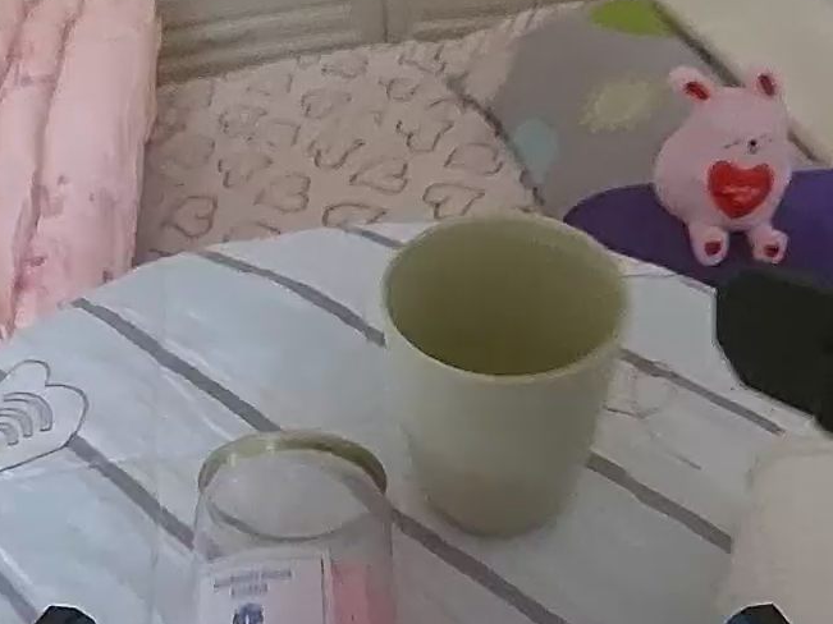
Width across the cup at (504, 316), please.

6.9 cm

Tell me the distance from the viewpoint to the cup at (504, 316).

28.3 cm

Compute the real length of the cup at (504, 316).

11.4 cm

